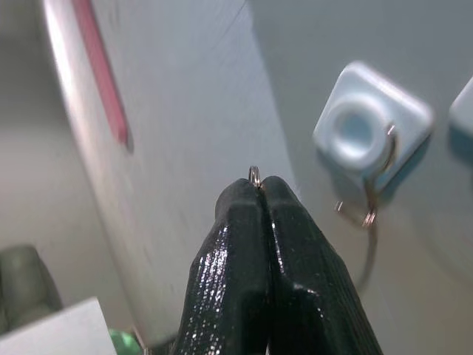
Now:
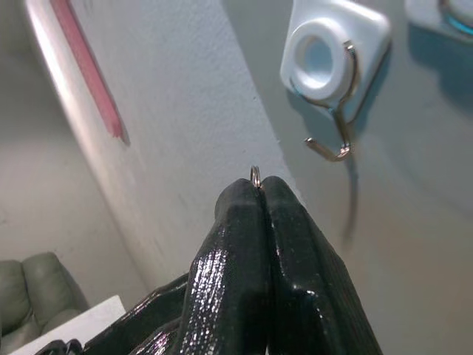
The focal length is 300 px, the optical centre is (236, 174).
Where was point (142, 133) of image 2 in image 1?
[149, 145]
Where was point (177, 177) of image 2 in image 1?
[180, 195]
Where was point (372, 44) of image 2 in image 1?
[412, 133]
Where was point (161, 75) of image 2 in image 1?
[182, 98]
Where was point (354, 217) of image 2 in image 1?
[368, 277]
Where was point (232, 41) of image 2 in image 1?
[266, 89]
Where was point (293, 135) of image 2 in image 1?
[315, 189]
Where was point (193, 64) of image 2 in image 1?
[219, 98]
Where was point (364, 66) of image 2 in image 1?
[401, 150]
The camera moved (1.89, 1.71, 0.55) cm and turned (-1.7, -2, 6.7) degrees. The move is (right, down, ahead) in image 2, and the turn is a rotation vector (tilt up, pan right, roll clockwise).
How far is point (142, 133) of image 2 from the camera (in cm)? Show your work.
In image 1: (149, 145)
Lens distortion: small
Corrected for the turn = (149, 145) rotated by (1.7, 2, -6.7) degrees = (157, 146)
Parallax in x = 157 - 142 = 15 px
Pixels from centre = 157 - 236 = -79 px
Depth = (focal length * move right - pixels from centre * move ahead) / parallax = (300 * 1.89 - (-79) * 0.55) / 15 = (567 - (-43.45)) / 15 = 610.45 / 15 = 40.7 cm
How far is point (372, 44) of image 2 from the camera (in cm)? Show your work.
In image 1: (412, 133)
Lens distortion: small
Corrected for the turn = (412, 133) rotated by (1.7, 2, -6.7) degrees = (421, 101)
Parallax in y = 101 - 44 = 57 px
Pixels from centre = 101 - 174 = -73 px
Depth = (focal length * move down - pixels from centre * move ahead) / parallax = (300 * 1.71 - (-73) * 0.55) / 57 = (513 - (-40.15)) / 57 = 553.15 / 57 = 9.7 cm
